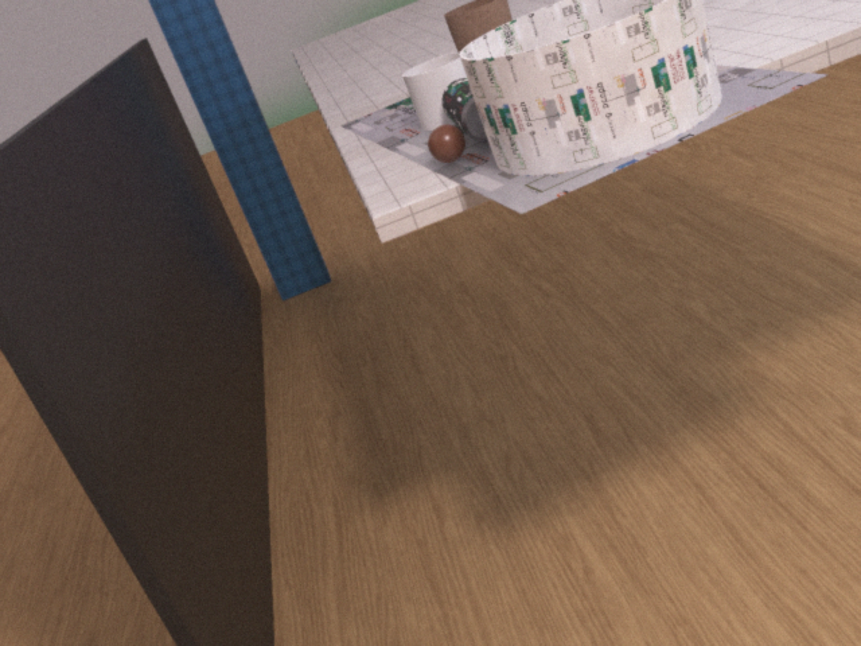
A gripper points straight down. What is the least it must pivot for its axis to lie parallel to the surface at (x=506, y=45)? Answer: ~0 degrees.
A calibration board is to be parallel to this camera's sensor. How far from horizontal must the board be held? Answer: ~67 degrees.
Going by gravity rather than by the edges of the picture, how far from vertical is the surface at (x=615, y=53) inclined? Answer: ~0 degrees.
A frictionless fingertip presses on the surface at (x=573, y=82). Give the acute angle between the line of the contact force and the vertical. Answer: ~90 degrees.
